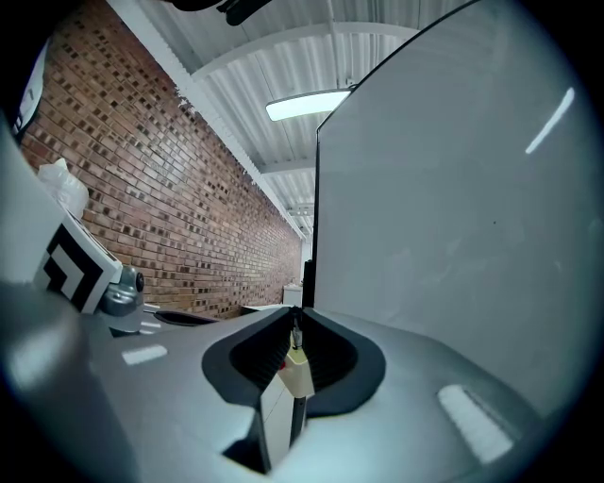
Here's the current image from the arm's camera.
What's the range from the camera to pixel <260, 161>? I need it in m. 2.34 m
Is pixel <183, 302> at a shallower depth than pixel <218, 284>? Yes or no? yes
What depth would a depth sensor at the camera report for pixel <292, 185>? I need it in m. 3.03 m
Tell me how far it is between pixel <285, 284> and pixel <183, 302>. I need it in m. 2.73 m
